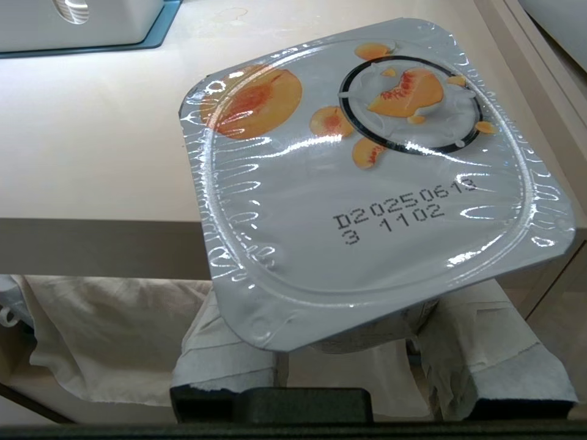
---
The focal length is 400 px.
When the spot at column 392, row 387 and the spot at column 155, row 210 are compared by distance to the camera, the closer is the spot at column 155, row 210.
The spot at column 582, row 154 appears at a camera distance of 12 inches.
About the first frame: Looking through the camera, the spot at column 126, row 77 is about 19 inches away.
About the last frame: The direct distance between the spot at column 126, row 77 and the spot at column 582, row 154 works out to 19 inches.
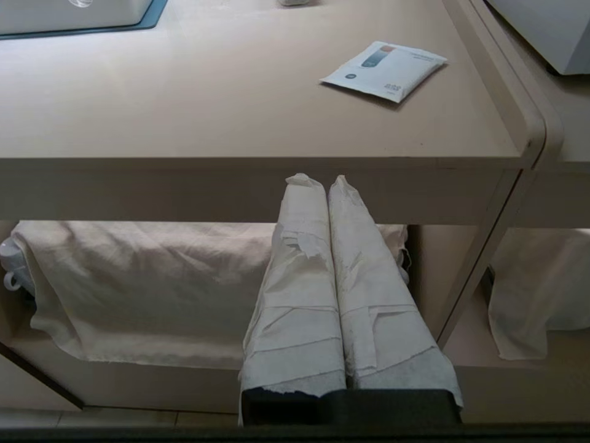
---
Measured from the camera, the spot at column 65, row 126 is 16 inches away.
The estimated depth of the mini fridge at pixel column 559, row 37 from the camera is 16 inches.
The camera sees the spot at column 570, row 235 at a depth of 24 inches.
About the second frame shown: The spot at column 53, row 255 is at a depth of 29 inches.
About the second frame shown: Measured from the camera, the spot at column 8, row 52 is 22 inches away.
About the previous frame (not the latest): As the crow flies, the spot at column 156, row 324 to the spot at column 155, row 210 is 17 inches.
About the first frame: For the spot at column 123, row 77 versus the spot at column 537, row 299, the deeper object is the spot at column 123, row 77.
